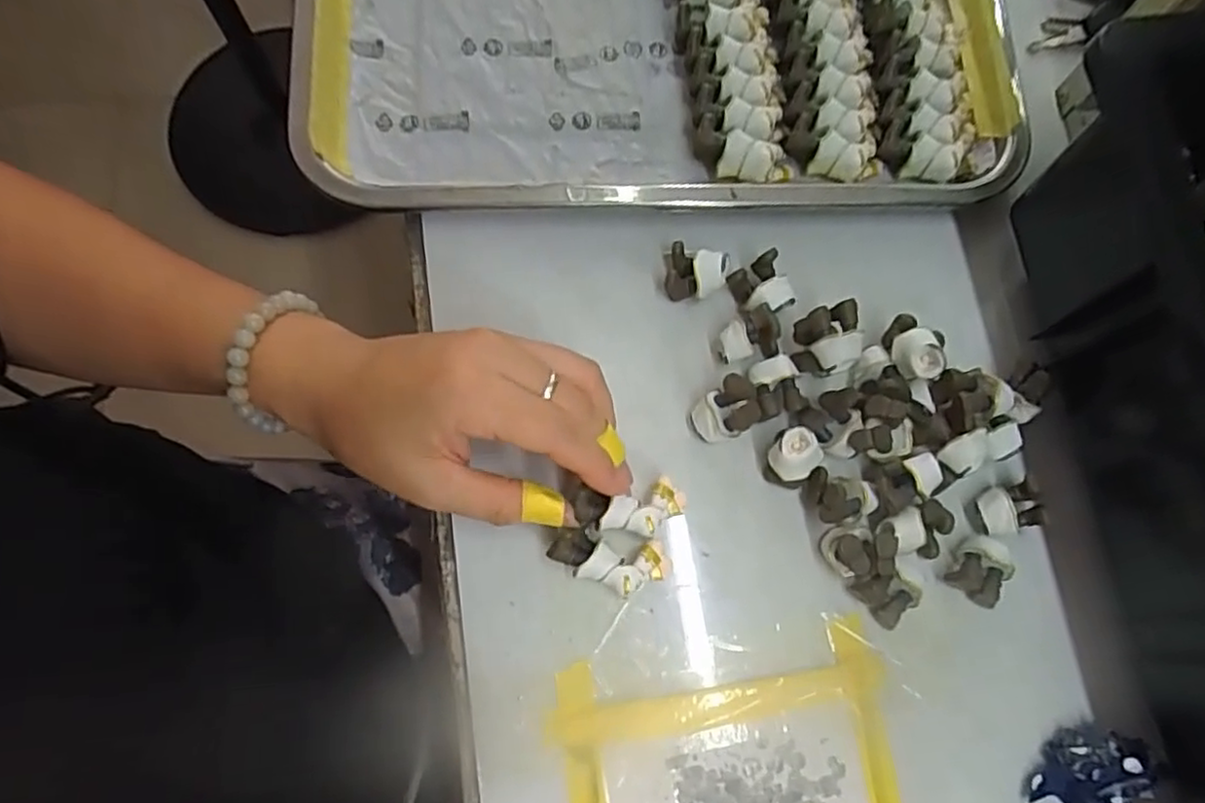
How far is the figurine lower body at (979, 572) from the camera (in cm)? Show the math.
Endpoints: (999, 541), (968, 599)
True size ~ 2.8 cm
Apparent size = sqrt((999 - 968)**2 + (599 - 541)**2) = 66 px
Focal length ~ 680 px
Depth = focal length * true size / apparent size = 680 * 2.8 / 66 = 28.8 cm
